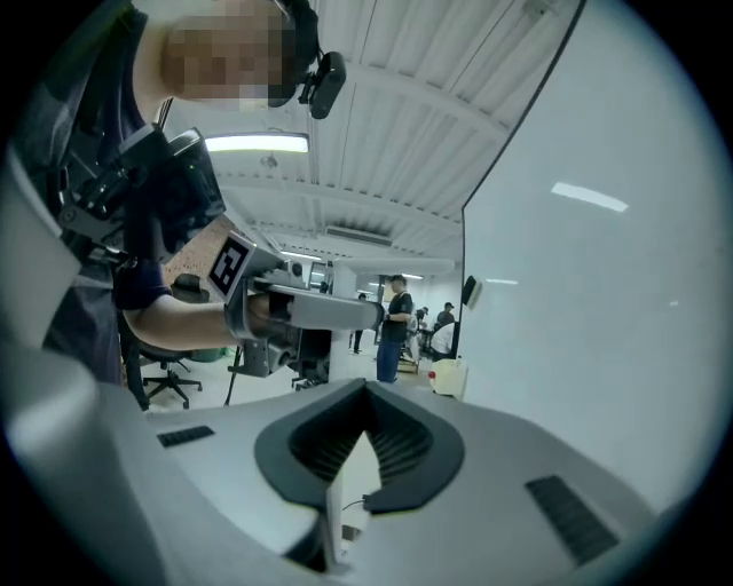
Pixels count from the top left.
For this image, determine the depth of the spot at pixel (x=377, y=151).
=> 166.8 cm
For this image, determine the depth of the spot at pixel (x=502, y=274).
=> 43.5 cm
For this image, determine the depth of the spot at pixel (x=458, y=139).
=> 128.0 cm
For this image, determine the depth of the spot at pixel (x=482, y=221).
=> 56.3 cm
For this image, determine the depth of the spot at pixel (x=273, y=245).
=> 452.6 cm
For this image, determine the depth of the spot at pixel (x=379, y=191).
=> 238.7 cm
